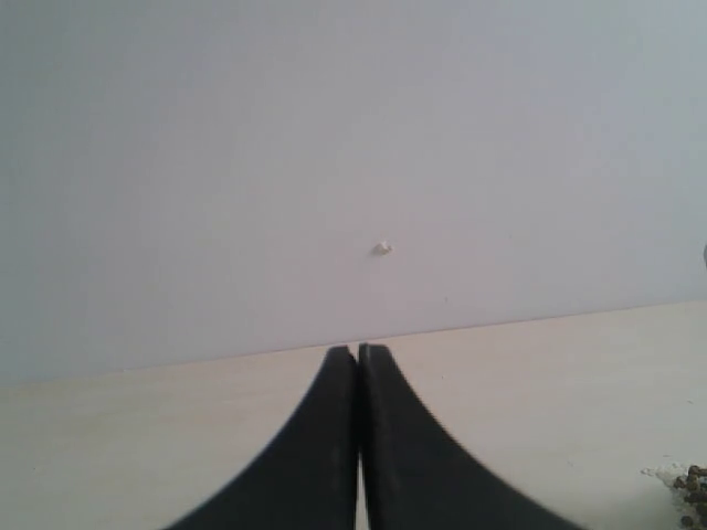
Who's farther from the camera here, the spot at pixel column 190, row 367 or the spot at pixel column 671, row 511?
the spot at pixel column 190, row 367
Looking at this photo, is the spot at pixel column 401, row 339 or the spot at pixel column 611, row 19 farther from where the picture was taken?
the spot at pixel column 401, row 339
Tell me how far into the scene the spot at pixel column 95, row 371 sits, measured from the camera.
67.6 centimetres
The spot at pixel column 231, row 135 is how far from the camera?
59.1 centimetres
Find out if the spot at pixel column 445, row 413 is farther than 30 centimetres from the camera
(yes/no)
yes
